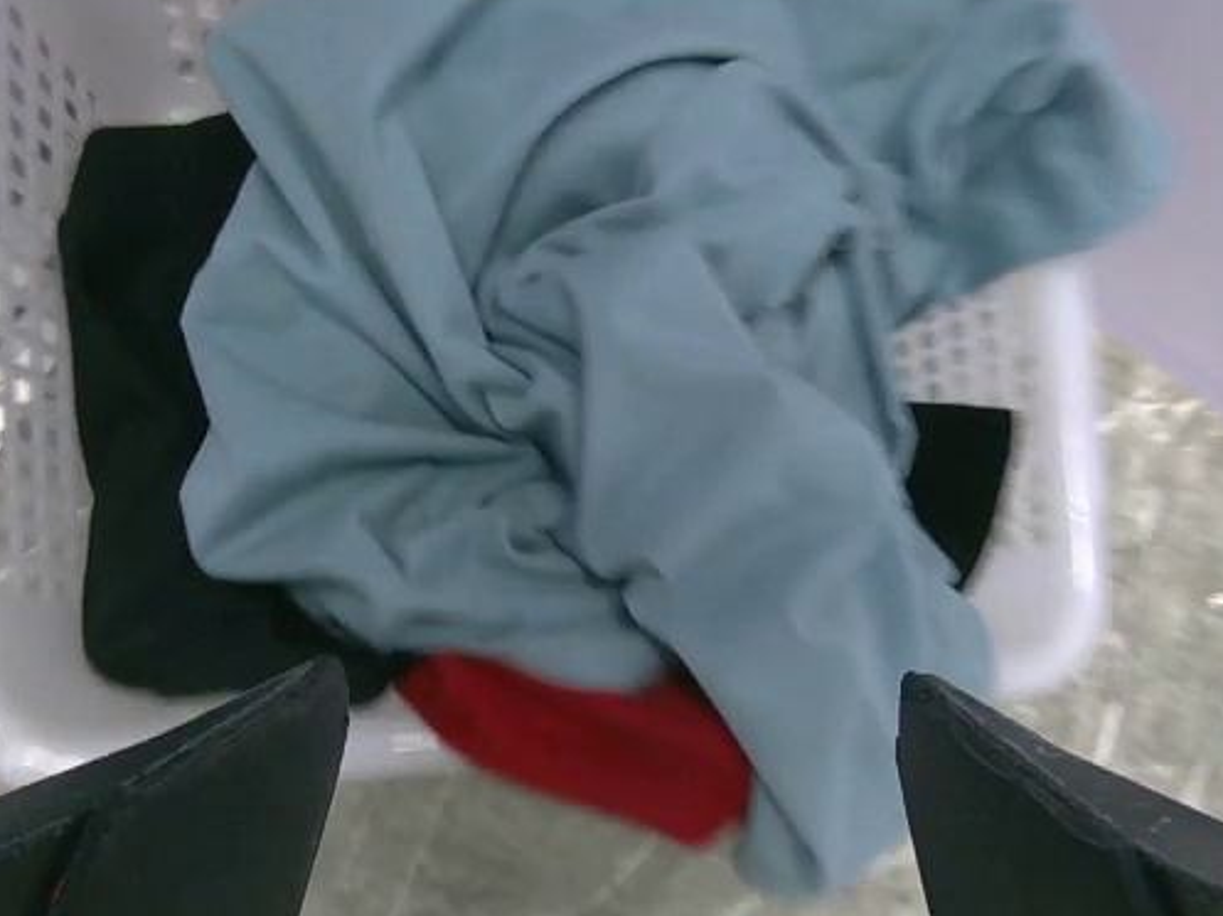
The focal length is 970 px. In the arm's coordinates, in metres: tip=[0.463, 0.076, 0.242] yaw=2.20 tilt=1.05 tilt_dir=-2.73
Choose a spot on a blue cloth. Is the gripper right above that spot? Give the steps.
Blue cloth: pixel (574, 249)
Spot straight below the gripper: (488, 691)
Error right in the image ≈ 0.019 m
Error up in the image ≈ 0.123 m
Image right, in the arm's axes = (cos(yaw), sin(yaw)) = (cos(2.20), sin(2.20)) = (-0.589, 0.808)
Image up, in the arm's axes = (-sin(yaw), cos(yaw)) = (-0.808, -0.589)
Move = error right × image right + error up × image up = 0.019 × (-0.589, 0.808) + 0.123 × (-0.808, -0.589) = (-0.111, -0.057) m
New position = tip + move = (0.463, 0.076) + (-0.111, -0.057) = (0.352, 0.019) m
Distance to move = √((-0.111)² + (-0.057)²) = 0.125 m
Lined up (within 0.02 m)? 0.125 ≥ 0.02, so no
